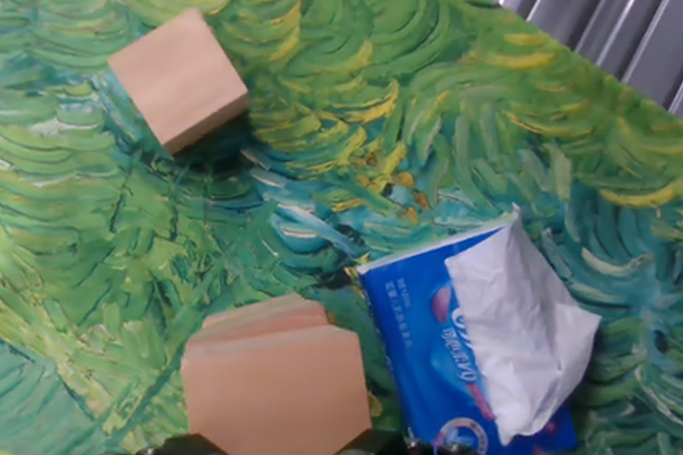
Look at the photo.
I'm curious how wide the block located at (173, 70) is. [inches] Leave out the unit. 2.3
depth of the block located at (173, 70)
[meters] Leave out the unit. 0.424
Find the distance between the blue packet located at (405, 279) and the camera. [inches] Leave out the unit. 17.4
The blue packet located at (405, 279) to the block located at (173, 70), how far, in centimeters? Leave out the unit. 18.5
